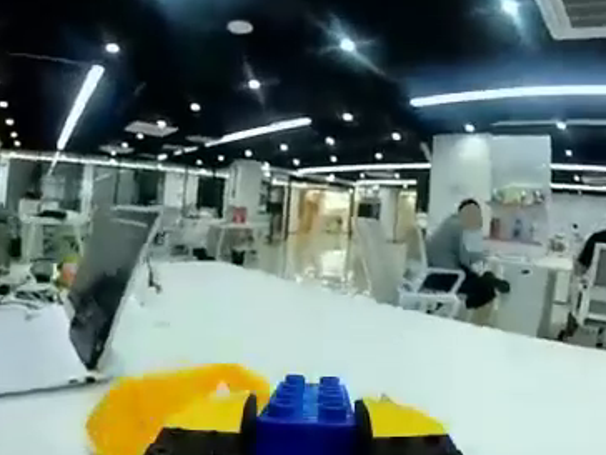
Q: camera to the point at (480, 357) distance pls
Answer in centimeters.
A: 56.9 centimeters or so.
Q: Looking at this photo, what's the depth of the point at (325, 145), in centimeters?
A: Roughly 516.3 centimeters from the viewpoint.
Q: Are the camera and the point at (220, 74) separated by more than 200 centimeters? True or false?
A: true
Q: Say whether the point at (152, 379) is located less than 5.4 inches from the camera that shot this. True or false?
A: false
